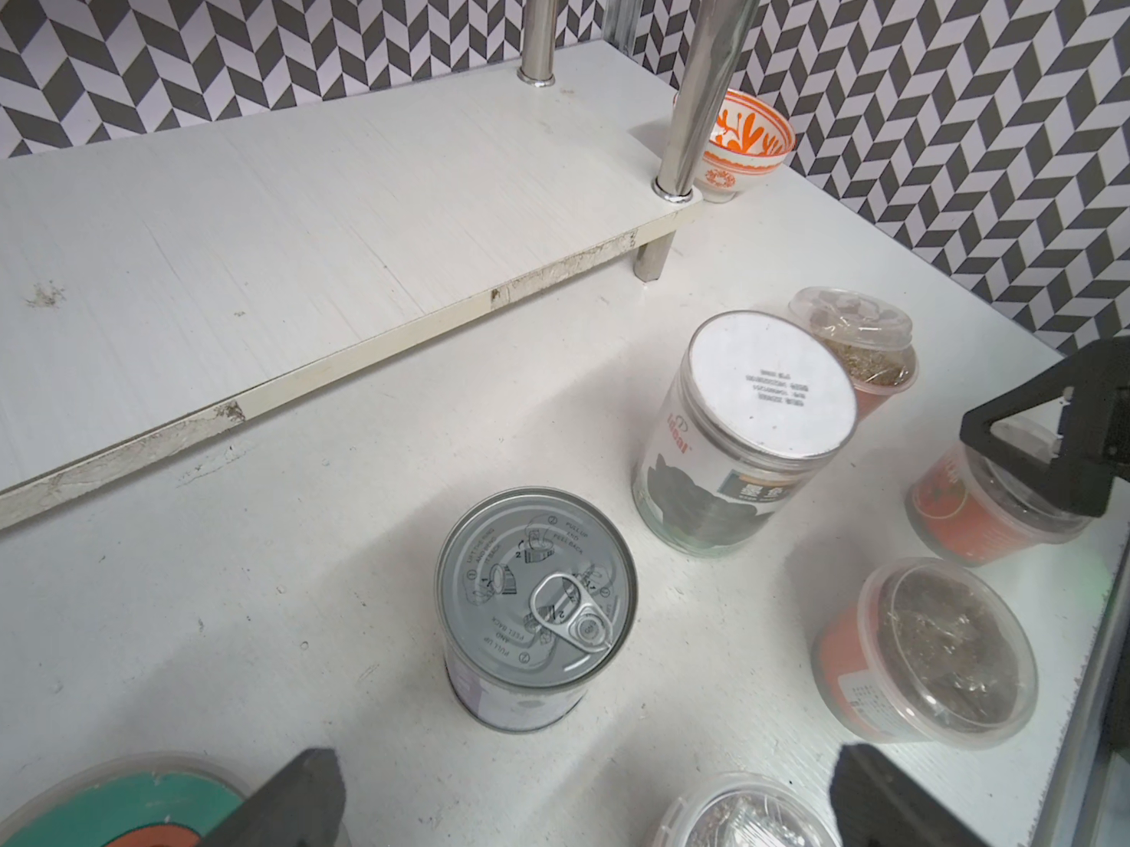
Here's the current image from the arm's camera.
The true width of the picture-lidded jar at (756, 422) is 7.3cm.
